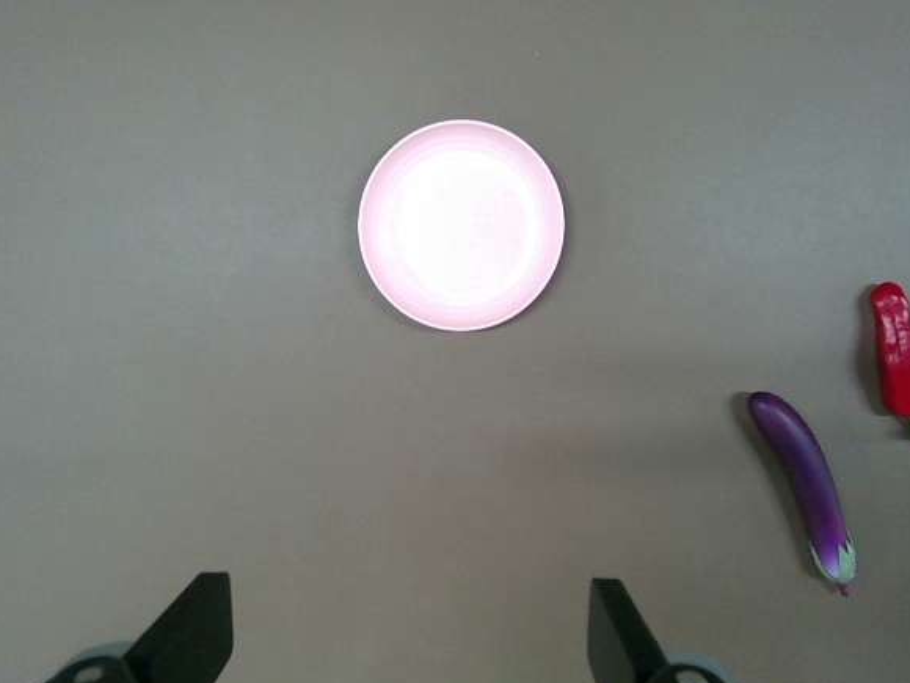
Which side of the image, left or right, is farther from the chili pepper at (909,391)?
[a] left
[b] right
a
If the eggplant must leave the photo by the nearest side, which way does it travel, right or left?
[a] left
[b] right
b
